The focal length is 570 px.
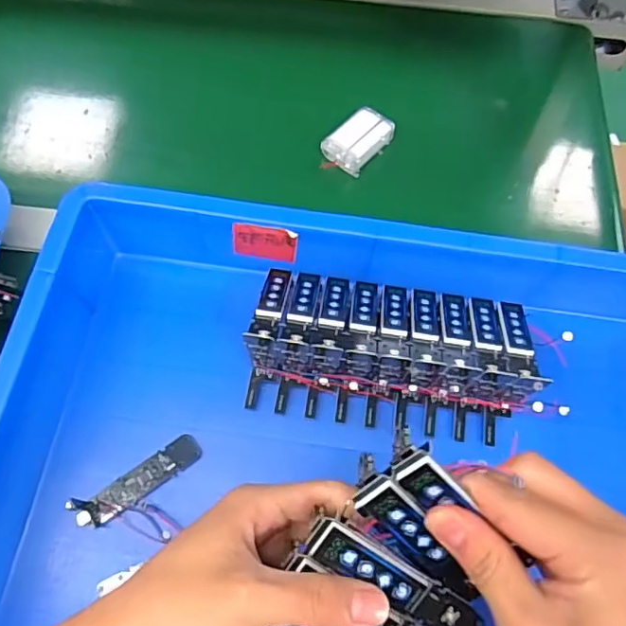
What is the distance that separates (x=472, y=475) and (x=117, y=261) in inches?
12.48

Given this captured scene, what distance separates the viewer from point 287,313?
1.222ft

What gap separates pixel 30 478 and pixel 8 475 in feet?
0.097

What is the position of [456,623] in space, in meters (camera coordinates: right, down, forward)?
(0.062, 0.134, 0.250)

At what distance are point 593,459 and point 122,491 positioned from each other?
0.322m

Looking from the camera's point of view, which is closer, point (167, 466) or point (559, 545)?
point (559, 545)

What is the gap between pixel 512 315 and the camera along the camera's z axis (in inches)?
15.35

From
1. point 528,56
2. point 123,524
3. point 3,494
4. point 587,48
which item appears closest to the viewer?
point 3,494

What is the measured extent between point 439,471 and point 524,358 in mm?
153

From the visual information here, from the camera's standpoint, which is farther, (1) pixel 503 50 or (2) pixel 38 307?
(1) pixel 503 50

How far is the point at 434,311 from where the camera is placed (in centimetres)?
38.6

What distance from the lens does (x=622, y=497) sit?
38.6 cm

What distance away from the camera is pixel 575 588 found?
8.23 inches

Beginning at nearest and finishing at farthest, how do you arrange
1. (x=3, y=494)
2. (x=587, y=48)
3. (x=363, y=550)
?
1. (x=363, y=550)
2. (x=3, y=494)
3. (x=587, y=48)

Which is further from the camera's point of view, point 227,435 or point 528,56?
point 528,56

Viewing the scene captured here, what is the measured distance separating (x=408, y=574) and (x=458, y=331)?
0.171 m

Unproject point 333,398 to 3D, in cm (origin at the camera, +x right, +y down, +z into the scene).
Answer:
(1.5, 5.9, 39.8)

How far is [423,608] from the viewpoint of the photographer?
0.249 metres

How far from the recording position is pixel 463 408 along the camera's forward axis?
0.396 meters

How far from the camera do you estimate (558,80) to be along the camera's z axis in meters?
0.657

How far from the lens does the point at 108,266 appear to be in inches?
17.36

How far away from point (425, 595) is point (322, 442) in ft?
0.508

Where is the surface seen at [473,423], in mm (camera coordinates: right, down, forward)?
(111, 76, 394)
